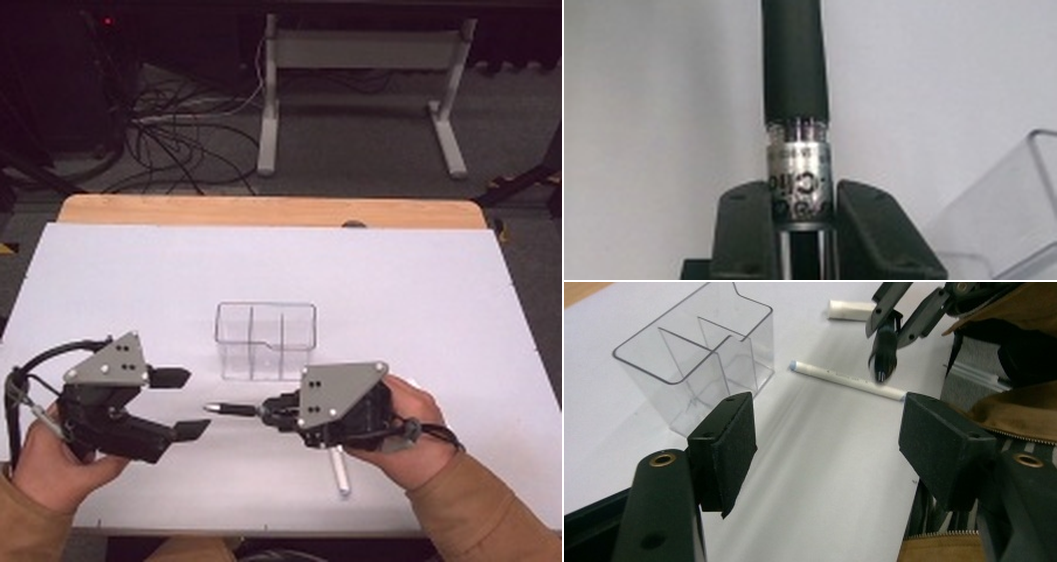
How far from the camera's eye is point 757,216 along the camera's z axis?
0.297ft

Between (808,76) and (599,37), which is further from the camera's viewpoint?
(599,37)

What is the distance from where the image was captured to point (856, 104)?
342 mm

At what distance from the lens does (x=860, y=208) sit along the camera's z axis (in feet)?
0.30

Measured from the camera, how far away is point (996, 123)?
38.3 centimetres

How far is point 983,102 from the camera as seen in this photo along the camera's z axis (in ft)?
1.28

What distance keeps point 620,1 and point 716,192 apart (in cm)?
12.9

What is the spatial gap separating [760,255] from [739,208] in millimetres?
17

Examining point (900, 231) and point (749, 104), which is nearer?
point (900, 231)

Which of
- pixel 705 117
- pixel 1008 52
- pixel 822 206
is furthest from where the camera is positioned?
pixel 1008 52

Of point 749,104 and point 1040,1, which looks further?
point 1040,1

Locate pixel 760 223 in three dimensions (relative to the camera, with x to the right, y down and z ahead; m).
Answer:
(-0.008, 0.013, 0.088)

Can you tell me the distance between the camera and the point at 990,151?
0.36 meters

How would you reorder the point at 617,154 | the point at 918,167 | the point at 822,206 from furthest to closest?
the point at 918,167, the point at 617,154, the point at 822,206

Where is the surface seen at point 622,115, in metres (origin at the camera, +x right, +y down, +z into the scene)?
(-0.093, -0.012, 0.271)

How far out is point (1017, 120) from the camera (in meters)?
0.39

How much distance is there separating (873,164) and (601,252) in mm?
157

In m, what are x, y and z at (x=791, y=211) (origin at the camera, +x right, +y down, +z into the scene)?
(-0.004, 0.013, 0.103)

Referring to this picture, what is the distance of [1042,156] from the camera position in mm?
228

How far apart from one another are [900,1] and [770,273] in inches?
14.62

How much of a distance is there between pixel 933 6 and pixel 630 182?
0.28m

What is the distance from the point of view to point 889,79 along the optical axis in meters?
0.37

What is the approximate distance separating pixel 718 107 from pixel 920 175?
12.1cm
